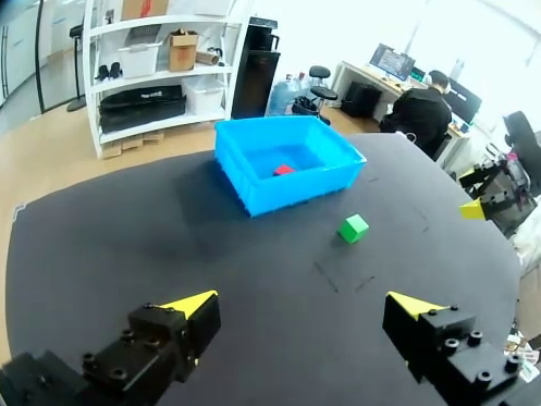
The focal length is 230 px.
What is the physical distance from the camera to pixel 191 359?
0.235 feet

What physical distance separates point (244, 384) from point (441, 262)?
1.285 feet

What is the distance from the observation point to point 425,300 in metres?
0.271

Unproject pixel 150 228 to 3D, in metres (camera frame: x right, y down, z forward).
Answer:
(-0.169, 0.033, 0.289)

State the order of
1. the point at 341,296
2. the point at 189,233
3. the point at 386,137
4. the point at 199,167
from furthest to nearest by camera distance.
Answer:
the point at 386,137 > the point at 199,167 > the point at 189,233 > the point at 341,296

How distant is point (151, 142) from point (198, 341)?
5.977 feet

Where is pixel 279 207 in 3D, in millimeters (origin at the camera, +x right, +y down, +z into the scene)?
(13, 7, 354)

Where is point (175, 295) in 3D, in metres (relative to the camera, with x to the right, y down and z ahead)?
(-0.112, 0.104, 0.234)

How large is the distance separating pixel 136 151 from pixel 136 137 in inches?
5.18

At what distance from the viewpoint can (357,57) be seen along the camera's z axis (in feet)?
7.604

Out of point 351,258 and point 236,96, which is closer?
point 351,258

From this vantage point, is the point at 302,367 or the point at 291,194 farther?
the point at 291,194

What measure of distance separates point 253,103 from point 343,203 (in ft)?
6.010

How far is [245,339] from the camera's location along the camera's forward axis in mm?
214

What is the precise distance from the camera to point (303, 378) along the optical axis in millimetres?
189

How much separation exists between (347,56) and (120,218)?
290.8 centimetres

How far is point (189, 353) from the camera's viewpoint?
72 mm

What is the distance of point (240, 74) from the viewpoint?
1685 millimetres

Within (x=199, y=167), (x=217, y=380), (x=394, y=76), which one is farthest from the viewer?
(x=394, y=76)

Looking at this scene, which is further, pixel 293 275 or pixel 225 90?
pixel 225 90

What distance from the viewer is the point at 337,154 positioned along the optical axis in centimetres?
43.0

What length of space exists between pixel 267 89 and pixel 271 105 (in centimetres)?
21.1

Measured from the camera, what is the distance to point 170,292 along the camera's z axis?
23.4 cm
